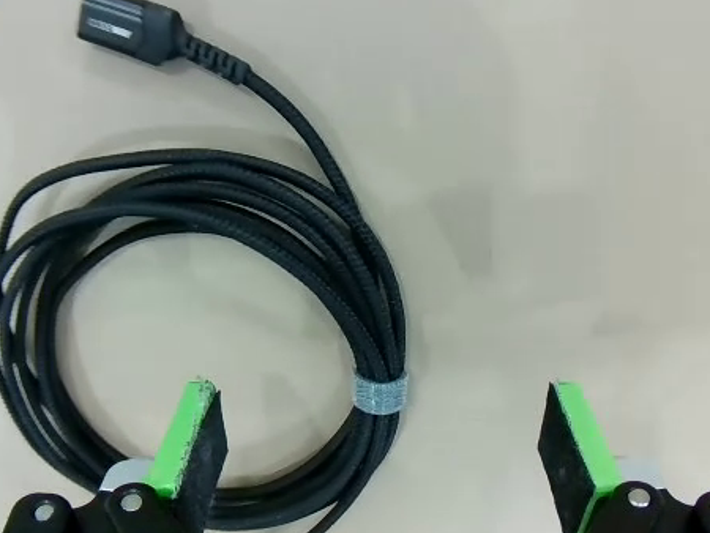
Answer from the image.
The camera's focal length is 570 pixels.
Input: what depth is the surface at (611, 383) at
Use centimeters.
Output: 18.3 centimeters
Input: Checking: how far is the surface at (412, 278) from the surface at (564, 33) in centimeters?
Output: 8.8 centimeters
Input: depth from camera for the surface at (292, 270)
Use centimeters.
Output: 15.8 centimeters
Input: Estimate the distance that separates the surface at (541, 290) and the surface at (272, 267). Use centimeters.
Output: 8.5 centimeters
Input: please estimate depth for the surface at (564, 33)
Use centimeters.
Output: 15.4 centimeters
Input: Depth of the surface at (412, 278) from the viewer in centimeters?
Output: 17.6 centimeters
